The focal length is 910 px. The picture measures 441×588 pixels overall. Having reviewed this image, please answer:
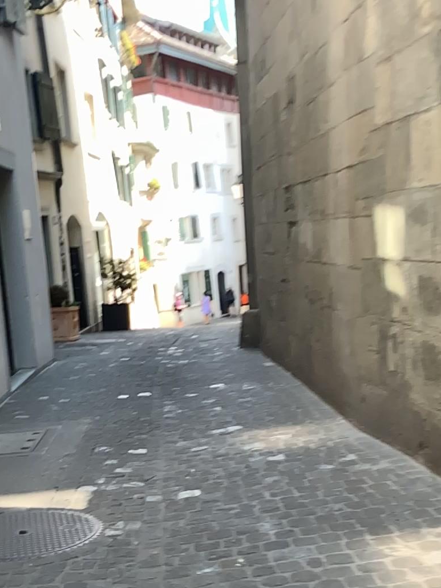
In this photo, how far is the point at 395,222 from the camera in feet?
15.7

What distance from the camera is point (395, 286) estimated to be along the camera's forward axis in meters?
4.83

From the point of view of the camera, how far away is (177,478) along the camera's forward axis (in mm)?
4843

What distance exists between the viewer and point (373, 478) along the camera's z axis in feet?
14.6

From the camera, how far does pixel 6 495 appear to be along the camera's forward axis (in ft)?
15.3

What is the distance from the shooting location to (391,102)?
15.6 ft

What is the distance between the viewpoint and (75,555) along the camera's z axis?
12.3ft

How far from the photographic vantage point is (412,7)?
173 inches
